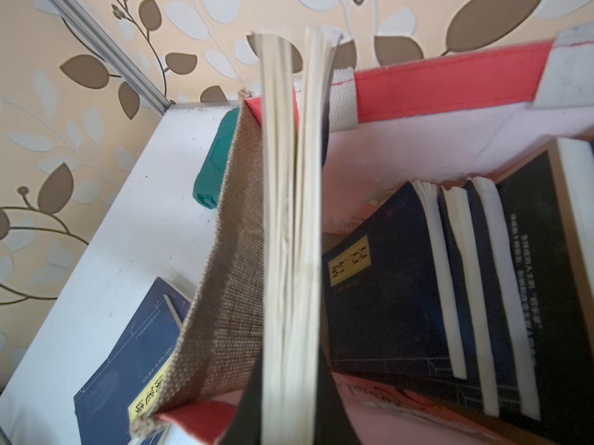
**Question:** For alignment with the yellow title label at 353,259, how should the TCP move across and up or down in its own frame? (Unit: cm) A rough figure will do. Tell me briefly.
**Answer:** Go 7 cm right and 8 cm down.

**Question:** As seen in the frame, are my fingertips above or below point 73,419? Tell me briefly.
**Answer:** The fingertips appear above point 73,419 in the frame.

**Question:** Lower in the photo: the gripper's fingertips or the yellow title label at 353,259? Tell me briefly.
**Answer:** In the photo, the gripper's fingertips appear lower than the yellow title label at 353,259.

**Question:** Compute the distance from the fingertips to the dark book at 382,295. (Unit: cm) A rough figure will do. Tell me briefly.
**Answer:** roughly 16 cm

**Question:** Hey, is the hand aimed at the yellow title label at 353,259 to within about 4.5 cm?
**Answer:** No.

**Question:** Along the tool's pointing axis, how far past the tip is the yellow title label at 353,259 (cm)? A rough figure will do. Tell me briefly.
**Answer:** Something like 17 cm.

